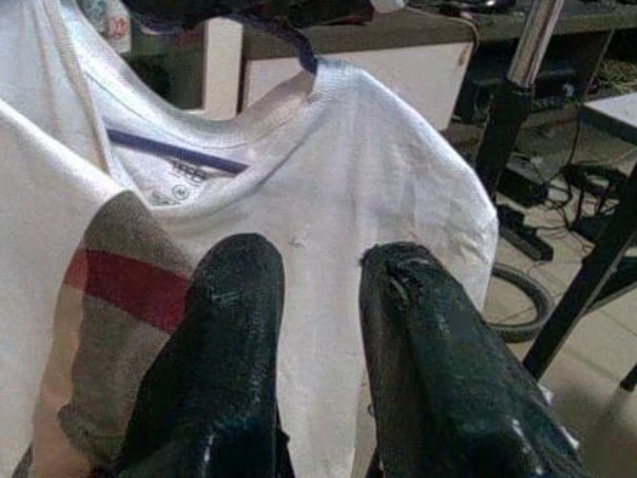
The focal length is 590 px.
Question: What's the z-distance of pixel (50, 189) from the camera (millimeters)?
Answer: around 184 millimeters

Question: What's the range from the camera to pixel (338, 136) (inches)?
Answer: around 11.7 inches

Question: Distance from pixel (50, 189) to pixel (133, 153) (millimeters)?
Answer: around 123 millimeters

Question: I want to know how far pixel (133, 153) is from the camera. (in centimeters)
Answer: around 30.3 centimeters

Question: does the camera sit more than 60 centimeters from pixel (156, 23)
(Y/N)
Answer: N

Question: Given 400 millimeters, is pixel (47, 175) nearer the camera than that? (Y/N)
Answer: Y

